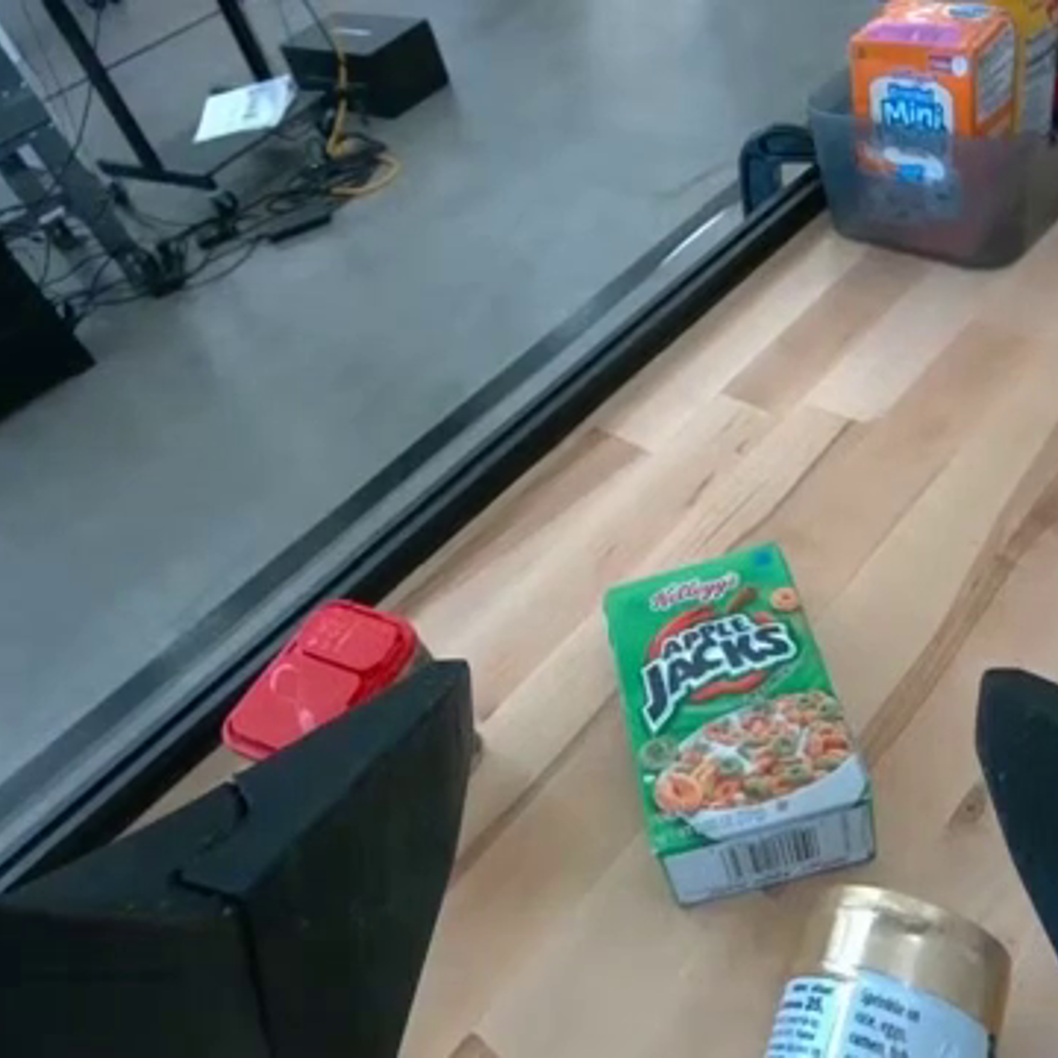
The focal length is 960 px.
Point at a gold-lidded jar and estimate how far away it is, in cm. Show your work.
Pixel: (886, 985)
Opposite edges: (794, 971), (1009, 971)
Size in pixels = 1009 − 794 = 215 px
Actual size ≈ 6.0 cm
Depth = focal length × actual size / size in pixels = 960 × 6.0 / 215 = 26.8 cm
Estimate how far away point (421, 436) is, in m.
2.182
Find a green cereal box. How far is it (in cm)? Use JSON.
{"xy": [739, 721], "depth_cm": 33.6}
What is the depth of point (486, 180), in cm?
299.4
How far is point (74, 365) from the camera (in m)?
2.706
